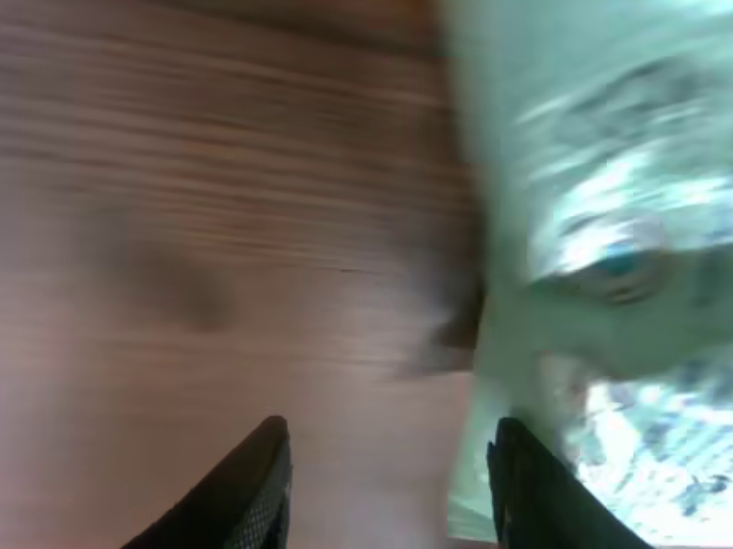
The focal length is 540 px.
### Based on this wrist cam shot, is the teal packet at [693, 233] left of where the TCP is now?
No.

